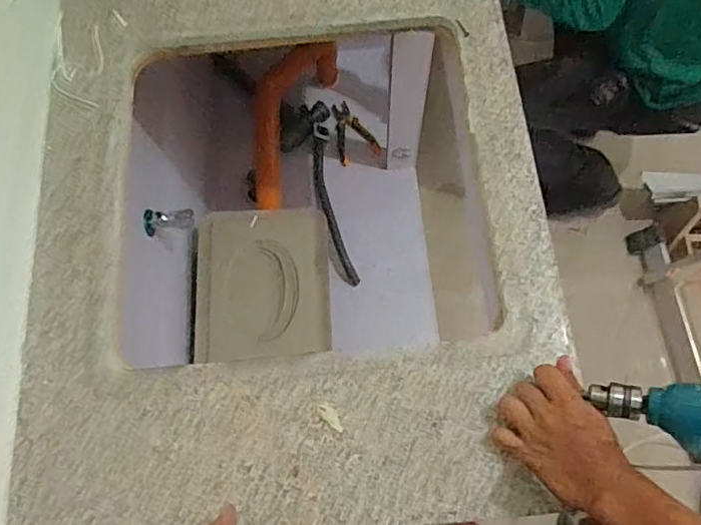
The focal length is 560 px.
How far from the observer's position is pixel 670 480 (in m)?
1.277

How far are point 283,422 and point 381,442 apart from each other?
103mm

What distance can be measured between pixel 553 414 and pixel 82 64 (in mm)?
688

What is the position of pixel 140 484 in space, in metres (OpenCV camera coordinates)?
(-0.209, 0.222, 0.563)

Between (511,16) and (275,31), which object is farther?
(511,16)

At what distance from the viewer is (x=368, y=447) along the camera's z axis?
0.565 metres

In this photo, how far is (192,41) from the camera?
0.731 metres

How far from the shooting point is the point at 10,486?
0.562 meters

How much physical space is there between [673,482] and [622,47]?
38.34 inches

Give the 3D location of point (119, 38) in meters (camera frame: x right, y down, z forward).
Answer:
(-0.296, -0.288, 0.724)

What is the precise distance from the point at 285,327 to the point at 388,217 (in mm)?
473

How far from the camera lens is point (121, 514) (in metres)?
0.554

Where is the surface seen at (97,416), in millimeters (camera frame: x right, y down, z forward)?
(-263, 160, 587)

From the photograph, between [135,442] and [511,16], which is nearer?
[135,442]

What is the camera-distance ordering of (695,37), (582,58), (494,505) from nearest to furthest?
(494,505), (695,37), (582,58)

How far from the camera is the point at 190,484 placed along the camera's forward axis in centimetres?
56.1

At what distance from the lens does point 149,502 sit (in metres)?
0.556

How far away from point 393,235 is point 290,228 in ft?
1.216

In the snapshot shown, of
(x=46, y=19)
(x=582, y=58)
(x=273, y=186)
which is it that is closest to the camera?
(x=46, y=19)

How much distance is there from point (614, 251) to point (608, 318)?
7.74 inches

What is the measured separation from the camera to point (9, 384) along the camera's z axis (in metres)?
0.577

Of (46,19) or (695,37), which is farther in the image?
(695,37)

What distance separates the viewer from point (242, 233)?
1.127 m
